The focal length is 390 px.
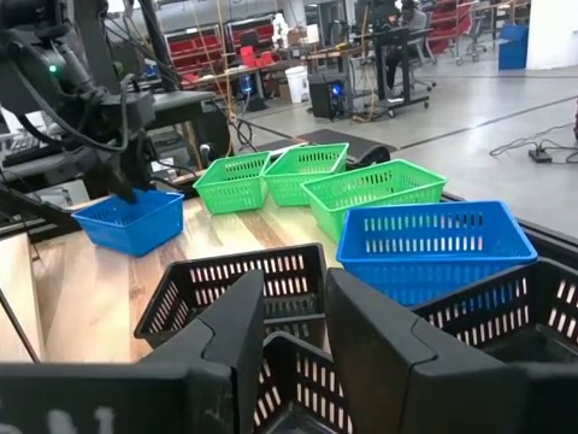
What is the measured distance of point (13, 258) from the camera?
53.7 centimetres

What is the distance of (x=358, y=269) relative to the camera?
366mm

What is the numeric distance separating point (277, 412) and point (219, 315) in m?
0.236

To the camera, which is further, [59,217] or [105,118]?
[59,217]

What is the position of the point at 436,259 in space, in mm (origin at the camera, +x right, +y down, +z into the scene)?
(128, 37, 350)

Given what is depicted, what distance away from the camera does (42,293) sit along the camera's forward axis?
522 millimetres

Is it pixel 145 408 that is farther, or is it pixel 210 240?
pixel 210 240

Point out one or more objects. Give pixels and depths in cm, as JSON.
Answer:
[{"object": "table", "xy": [98, 295], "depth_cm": 49.4}]

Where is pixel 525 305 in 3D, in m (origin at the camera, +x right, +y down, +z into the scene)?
(0.187, 0.070, 0.322)

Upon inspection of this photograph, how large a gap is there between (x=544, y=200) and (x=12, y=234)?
244.3 centimetres

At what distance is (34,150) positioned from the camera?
1.260 meters

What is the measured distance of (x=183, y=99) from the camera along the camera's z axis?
56.36 inches

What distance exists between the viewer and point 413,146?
3246 mm

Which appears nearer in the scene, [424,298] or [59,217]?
[424,298]

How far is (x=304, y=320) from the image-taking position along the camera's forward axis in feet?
0.996

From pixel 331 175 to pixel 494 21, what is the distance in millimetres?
4710

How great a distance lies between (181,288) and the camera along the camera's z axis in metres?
0.387

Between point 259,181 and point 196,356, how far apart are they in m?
0.590
